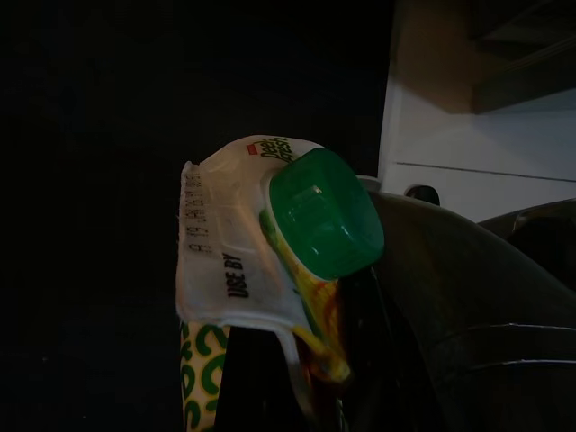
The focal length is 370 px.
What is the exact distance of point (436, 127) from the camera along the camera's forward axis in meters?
0.60

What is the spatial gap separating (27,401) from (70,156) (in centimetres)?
30.3

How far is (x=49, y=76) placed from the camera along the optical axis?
0.43 meters

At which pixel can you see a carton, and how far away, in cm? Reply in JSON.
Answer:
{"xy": [238, 271], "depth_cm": 6.5}

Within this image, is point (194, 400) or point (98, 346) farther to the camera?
point (98, 346)

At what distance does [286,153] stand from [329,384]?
0.196 ft

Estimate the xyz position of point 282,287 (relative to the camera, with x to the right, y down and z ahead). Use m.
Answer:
(-0.002, 0.013, 0.067)

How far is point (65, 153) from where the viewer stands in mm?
436

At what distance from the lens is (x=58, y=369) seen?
0.45 m

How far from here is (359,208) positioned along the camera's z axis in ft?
0.24

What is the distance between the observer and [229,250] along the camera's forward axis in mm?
68

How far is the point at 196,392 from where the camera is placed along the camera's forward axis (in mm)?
80

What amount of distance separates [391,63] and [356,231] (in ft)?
1.86

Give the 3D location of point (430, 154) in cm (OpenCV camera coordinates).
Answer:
(22.9, -9.7, 60.0)

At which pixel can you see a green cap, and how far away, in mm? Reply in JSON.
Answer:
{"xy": [322, 214], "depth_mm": 67}

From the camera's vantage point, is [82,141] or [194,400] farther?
[82,141]

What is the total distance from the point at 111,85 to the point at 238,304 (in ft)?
1.52

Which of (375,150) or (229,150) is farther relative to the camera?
(375,150)

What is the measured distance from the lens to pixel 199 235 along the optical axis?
70 millimetres
